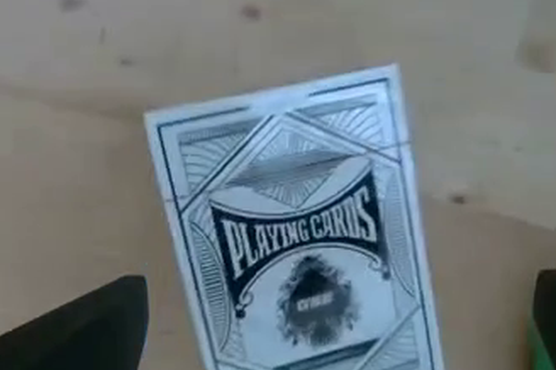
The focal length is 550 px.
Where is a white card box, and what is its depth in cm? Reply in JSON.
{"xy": [307, 248], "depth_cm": 14.5}
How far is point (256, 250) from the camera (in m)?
0.142
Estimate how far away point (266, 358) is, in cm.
14.7
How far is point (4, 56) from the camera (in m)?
0.142
